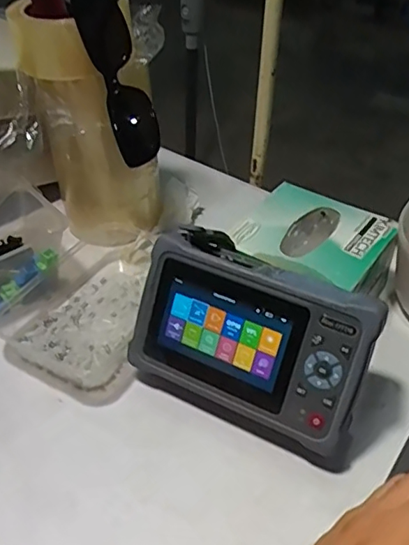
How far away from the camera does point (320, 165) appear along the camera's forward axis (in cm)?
226.4

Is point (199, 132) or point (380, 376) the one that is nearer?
point (380, 376)

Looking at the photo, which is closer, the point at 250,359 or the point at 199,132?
the point at 250,359

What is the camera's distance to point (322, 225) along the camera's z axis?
0.48 meters

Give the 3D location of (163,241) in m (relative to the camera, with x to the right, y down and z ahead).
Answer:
(-0.030, -0.023, 0.406)

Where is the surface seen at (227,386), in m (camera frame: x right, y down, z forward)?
(0.016, 0.082, 0.400)

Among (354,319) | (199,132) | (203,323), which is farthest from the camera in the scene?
(199,132)

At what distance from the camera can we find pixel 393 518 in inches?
10.40

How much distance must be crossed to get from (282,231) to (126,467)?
22.8 centimetres

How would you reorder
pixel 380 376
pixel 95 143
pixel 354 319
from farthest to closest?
pixel 95 143, pixel 380 376, pixel 354 319

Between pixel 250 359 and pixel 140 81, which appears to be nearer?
pixel 250 359

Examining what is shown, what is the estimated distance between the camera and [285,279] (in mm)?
380

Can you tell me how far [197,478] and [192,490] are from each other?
0.40 inches

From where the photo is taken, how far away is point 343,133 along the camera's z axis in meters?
2.21

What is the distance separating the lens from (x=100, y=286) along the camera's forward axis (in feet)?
1.71

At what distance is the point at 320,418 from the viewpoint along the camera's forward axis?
372 mm

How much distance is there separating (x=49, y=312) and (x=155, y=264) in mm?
140

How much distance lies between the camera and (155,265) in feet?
1.35

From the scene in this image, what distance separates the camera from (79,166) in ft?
1.75

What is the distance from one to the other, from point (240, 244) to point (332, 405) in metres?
0.15

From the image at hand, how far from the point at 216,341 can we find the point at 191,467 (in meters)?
0.09

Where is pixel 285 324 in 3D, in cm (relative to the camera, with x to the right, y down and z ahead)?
(5.5, 3.5, 37.7)

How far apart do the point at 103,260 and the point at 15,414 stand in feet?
0.62
